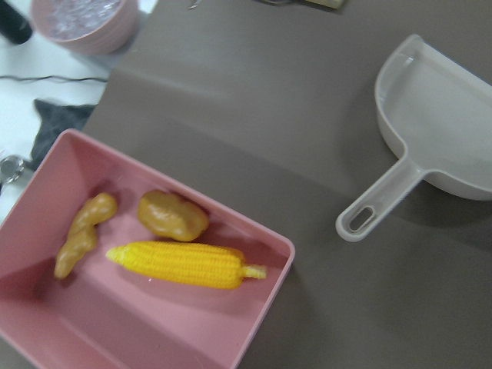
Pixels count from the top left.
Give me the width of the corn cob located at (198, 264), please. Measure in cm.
4.6cm
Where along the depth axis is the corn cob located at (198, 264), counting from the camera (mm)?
411mm
